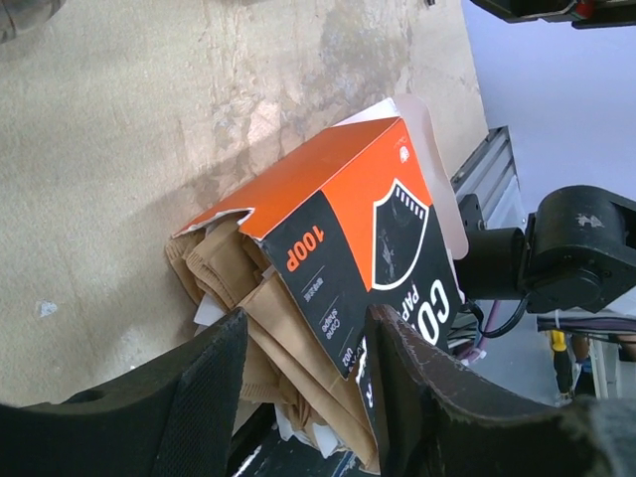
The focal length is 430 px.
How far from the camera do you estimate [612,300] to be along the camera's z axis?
0.297 metres

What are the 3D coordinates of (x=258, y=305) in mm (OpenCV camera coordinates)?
(-21, 24, 155)

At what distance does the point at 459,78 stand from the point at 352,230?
362 millimetres

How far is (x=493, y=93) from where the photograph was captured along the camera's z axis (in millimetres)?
573

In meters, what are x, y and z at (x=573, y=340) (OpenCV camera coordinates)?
(0.519, 0.207, 0.836)

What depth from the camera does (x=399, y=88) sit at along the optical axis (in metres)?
0.359

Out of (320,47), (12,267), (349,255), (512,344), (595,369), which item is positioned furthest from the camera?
(595,369)

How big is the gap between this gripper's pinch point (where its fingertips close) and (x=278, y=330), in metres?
0.021

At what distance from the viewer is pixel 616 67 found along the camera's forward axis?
487mm

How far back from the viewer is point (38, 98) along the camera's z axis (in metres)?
0.148

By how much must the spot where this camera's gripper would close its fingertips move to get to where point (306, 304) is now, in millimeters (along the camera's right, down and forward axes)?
(-3, 0, 16)

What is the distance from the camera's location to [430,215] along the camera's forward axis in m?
0.255

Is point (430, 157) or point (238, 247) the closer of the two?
point (238, 247)

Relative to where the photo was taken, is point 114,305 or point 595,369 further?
point 595,369

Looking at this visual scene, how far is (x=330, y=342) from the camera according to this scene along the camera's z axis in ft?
0.564

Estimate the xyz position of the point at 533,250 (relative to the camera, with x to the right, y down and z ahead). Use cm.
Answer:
(16.4, 0.9, 31.6)

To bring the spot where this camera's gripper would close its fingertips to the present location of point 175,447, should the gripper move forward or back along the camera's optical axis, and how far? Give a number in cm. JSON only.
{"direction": "back", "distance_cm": 7.3}

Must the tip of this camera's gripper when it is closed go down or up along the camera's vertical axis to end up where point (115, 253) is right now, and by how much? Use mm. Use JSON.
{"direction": "up", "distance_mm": 20}

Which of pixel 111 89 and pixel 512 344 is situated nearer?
pixel 111 89

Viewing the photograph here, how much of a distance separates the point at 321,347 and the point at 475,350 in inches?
11.53

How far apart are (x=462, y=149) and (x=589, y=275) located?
0.732ft

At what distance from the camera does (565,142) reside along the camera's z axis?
0.564 metres

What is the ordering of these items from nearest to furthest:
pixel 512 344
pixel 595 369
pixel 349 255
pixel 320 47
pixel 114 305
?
pixel 114 305 → pixel 349 255 → pixel 320 47 → pixel 512 344 → pixel 595 369

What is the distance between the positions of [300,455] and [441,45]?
406 mm

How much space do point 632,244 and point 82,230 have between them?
341mm

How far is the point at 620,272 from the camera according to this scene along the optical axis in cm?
28.0

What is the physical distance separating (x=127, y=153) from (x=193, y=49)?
2.46 inches
